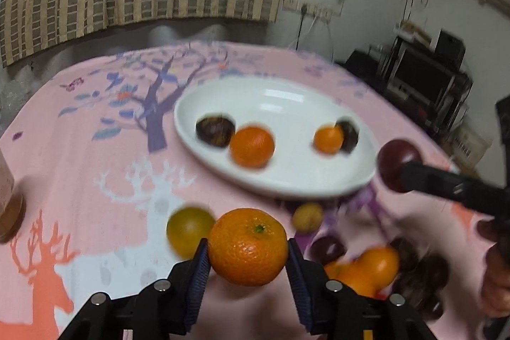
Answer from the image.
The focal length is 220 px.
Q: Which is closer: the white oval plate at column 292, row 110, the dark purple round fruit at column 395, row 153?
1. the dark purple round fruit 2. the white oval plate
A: 1
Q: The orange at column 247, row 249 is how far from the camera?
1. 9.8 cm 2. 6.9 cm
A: 1
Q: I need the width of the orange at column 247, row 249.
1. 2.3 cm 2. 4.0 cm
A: 2
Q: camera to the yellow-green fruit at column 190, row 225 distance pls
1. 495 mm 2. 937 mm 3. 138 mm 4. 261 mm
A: 3
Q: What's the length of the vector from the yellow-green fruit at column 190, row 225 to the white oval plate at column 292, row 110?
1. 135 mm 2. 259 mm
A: 2
